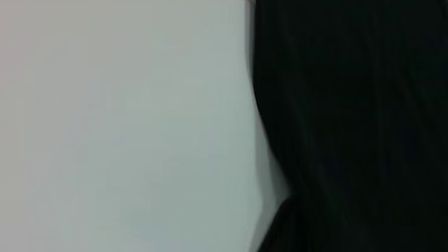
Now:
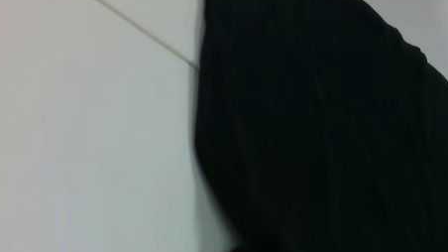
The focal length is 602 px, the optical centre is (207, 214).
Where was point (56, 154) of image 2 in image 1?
[122, 71]
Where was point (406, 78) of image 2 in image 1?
out of view
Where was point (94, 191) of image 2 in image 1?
[158, 112]
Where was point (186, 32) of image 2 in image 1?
out of view
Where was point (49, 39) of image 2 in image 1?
out of view
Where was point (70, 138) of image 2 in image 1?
[136, 58]
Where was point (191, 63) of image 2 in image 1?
out of view
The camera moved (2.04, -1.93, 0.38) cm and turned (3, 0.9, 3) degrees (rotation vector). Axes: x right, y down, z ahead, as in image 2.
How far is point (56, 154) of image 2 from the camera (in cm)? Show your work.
In image 1: (122, 71)
Lens distortion: small
Without the rotation = (122, 71) rotated by (-3, -0.9, -3) degrees = (107, 108)
Shift in x = 107 - 56 = 51 px
Pixels from centre = 107 - 207 = -100 px
Depth = (focal length * move right - pixels from centre * move ahead) / shift = (602 * 2.04 - (-100) * 0.38) / 51 = (1228.08 - (-38)) / 51 = 1266.08 / 51 = 24.8 cm
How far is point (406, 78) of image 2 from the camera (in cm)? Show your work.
In image 1: out of view, so can't triangulate
Estimated depth ≈ 58.9 cm
